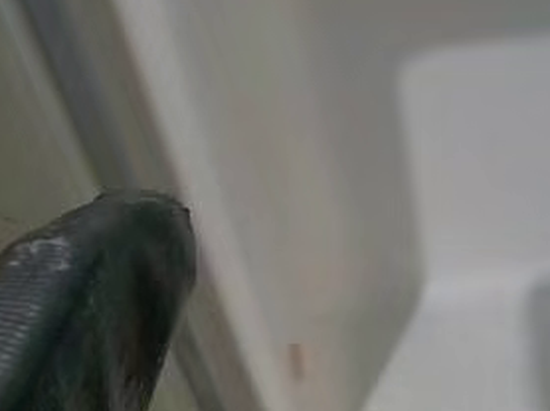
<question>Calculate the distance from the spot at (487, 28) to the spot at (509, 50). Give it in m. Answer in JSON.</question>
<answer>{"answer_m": 0.011}</answer>
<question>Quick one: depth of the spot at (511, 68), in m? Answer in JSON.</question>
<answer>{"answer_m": 0.254}</answer>
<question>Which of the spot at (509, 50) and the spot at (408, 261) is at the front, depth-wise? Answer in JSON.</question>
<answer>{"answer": "spot at (509, 50)"}</answer>
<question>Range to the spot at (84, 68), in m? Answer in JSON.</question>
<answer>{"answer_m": 0.291}</answer>
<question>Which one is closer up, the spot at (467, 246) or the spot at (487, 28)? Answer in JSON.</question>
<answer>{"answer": "spot at (487, 28)"}</answer>
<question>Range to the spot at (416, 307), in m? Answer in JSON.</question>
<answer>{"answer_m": 0.312}</answer>
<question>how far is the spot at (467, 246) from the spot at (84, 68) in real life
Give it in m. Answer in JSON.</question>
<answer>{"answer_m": 0.157}</answer>
